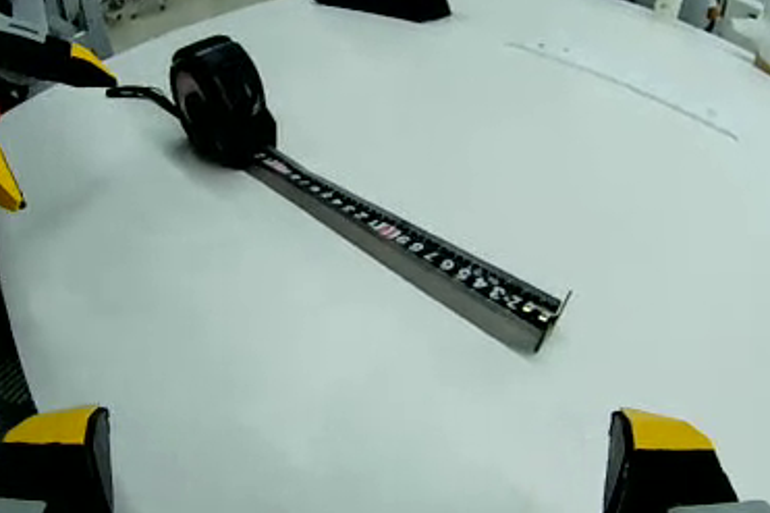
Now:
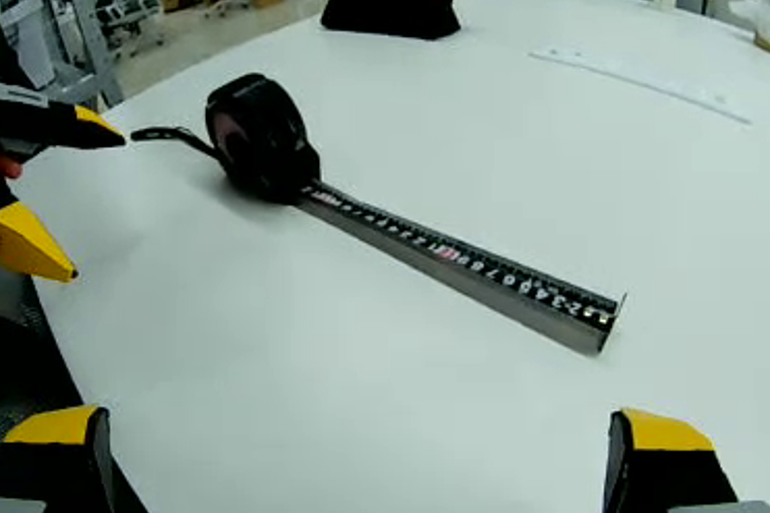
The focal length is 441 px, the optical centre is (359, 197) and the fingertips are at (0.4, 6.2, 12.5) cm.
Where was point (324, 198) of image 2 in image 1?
[275, 165]
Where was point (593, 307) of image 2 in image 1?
[534, 303]
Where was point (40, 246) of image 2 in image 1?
out of view
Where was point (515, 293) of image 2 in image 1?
[452, 280]
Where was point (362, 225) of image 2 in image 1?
[308, 196]
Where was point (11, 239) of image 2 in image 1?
out of view
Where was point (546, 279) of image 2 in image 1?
[488, 268]
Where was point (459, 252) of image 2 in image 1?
[400, 231]
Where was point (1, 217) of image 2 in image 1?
out of view
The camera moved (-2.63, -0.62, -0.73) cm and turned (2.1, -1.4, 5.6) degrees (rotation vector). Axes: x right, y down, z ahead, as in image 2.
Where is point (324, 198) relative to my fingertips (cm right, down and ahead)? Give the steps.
Match in image 1: (275, 165)
Lens distortion: small
Corrected for the turn = (275, 165) rotated by (-2.1, 1.4, -5.6) degrees = (284, 189)
Parallax in x = 284 - 324 = -40 px
Pixels from centre = 284 - 359 = -75 px
Depth = (focal length × move right - pixels from centre × move ahead) / parallax = (441 × (-2.63) - (-75) × (-0.73)) / (-40) = (-1159.83 - 54.75) / (-40) = -1214.58 / (-40) = 30.4 cm
Right of the camera = (x - centre x) × depth / focal length = (324 - 359) × 30.4 / 441 = -2.4 cm
Down from the camera = (y - centre y) × depth / focal length = (198 - 197) × 30.4 / 441 = 0.1 cm
From the fingertips = (right, down, depth) - fingertips = (-2.4, 0.1, 30.4) - (0.4, 6.2, 12.5) = (-2.8, -6.1, 17.9) cm
Between the fingers? no
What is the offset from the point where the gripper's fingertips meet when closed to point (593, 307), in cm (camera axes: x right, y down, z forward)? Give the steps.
Match in image 1: (534, 303)
Lens distortion: too large to triangulate
Estimated depth ≈ 19.8 cm
Right of the camera ≈ 12.0 cm
Down from the camera ≈ 5.6 cm
From the fingertips = (right, down, depth) - fingertips = (12.0, 5.6, 19.8) - (0.4, 6.2, 12.5) = (11.6, -0.6, 7.3) cm
Between the fingers? no
